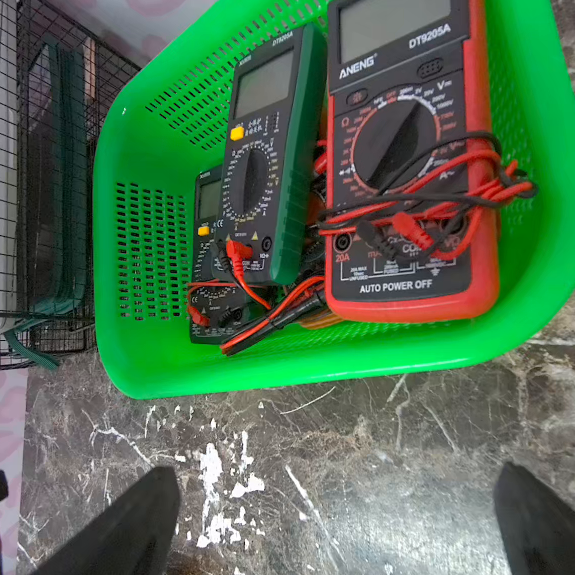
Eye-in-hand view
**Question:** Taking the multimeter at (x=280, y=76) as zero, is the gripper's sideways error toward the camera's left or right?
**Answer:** Right

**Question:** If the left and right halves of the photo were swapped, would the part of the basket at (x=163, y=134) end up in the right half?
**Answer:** Yes

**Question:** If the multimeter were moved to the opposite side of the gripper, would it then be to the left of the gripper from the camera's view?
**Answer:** No

